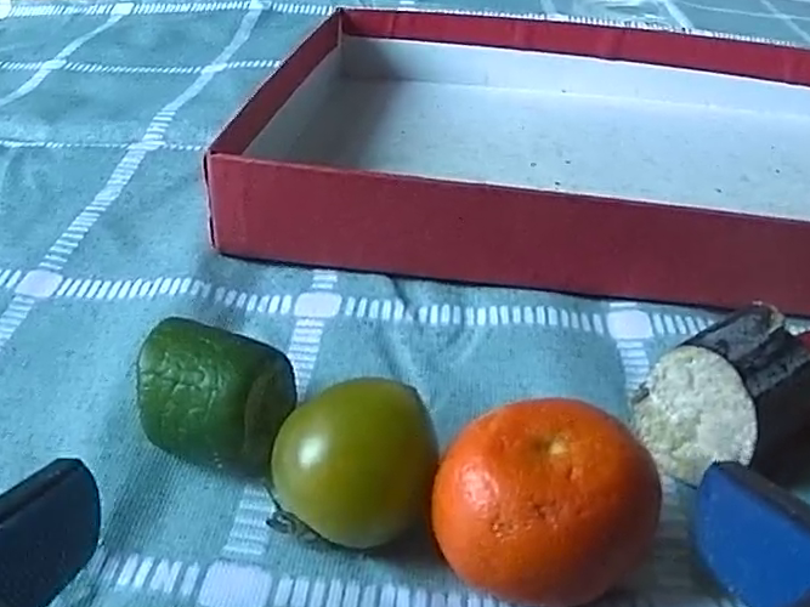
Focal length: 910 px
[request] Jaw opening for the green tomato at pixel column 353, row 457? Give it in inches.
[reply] 1.2 inches.
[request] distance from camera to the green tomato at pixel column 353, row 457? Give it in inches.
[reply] 6.7 inches.
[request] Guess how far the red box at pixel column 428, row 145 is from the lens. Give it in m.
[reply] 0.363 meters.
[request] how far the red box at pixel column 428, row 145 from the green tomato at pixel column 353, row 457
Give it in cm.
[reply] 21.0 centimeters.
